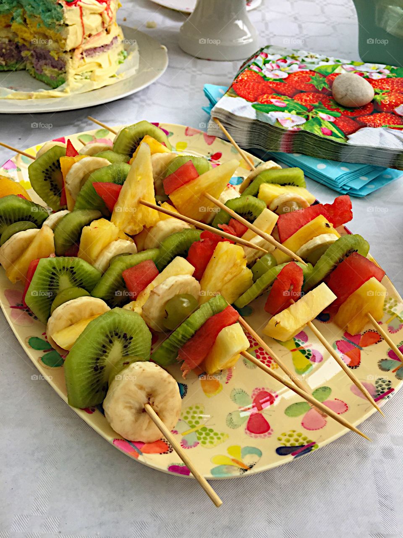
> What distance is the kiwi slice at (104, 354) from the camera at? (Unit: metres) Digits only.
0.333
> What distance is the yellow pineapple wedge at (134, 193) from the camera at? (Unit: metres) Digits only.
0.395
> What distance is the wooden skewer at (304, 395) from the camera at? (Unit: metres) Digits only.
0.332
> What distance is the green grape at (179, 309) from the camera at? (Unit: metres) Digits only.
0.356
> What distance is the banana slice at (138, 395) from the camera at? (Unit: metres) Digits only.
0.322
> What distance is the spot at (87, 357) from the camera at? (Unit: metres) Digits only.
0.327
